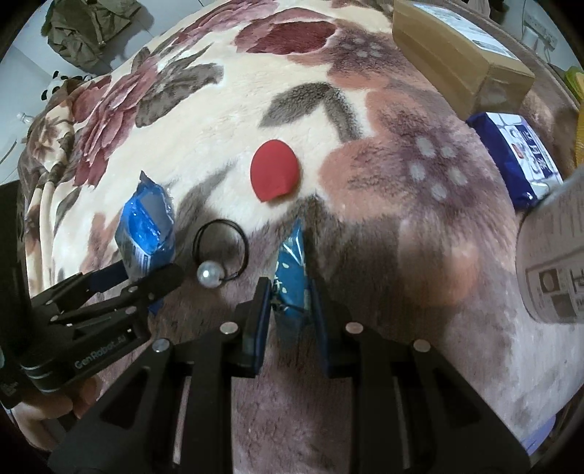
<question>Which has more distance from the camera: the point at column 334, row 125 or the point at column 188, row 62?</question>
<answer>The point at column 188, row 62</answer>
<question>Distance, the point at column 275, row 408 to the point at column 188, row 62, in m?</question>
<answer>0.568 m</answer>
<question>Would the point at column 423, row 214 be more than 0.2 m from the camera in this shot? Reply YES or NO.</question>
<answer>NO</answer>
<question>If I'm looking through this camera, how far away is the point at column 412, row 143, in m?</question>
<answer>0.147 m</answer>
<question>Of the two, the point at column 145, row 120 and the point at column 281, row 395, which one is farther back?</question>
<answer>The point at column 145, row 120</answer>
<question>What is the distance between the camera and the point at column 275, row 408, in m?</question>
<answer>0.127 m</answer>
